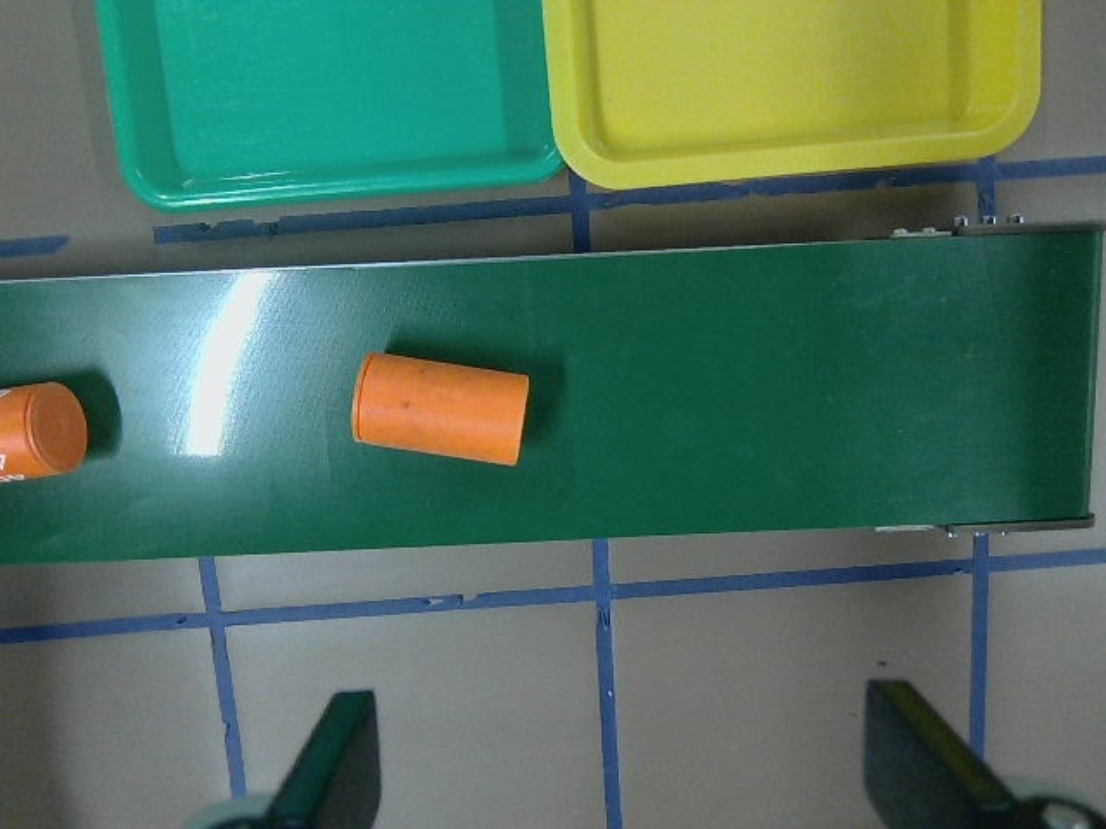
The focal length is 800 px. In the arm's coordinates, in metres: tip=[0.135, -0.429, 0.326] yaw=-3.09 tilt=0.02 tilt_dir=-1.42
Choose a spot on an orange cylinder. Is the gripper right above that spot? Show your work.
Orange cylinder: pixel (412, 405)
Where the gripper would land: (582, 478)
Gap right in the image: about -0.082 m
Gap up in the image: about 0.043 m
Image right, in the arm's axes = (cos(yaw), sin(yaw)) = (cos(-3.09), sin(-3.09)) = (-0.999, -0.052)
Image up, in the arm's axes = (-sin(yaw), cos(yaw)) = (0.052, -0.999)
Move = gap right * image right + gap up * image up = -0.082 * (-0.999, -0.052) + 0.043 * (0.052, -0.999) = (0.084, -0.039) m
Goal = tip + move = (0.135, -0.429) + (0.084, -0.039) = (0.219, -0.468) m
Distance to move = sqrt(0.084^2 + (-0.039)^2) = 0.093 m
Lined up (within 0.02 m)? 0.093 >= 0.02, so no
